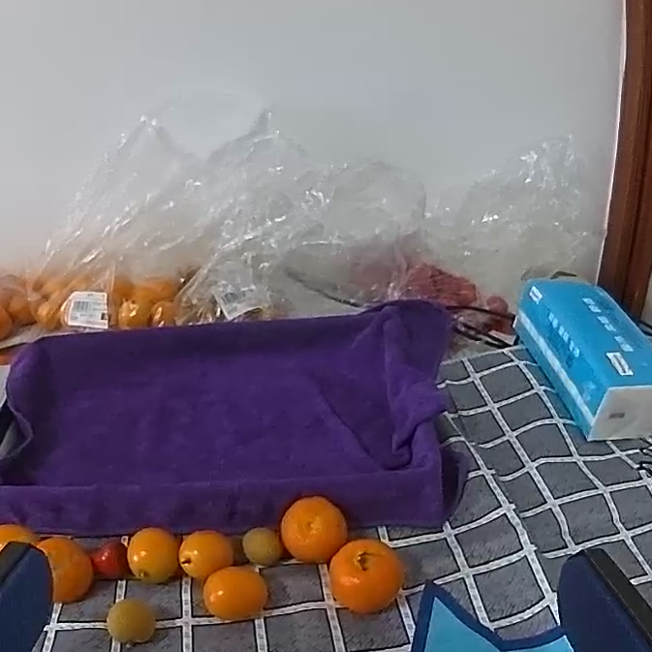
**Hey, quick one: is the blue tissue pack located at (604, 368) or the big orange located at (367, 574) the smaller object in real life?**
The big orange

**Which way along the image's horizontal axis does the purple towel located at (178, 429) need to go to meet the larger orange located at (313, 530)? Reply with left or right.**
Right

**Which side of the image would the larger orange located at (313, 530) move toward on its way to the blue tissue pack located at (604, 368), the left or the right?**
Right

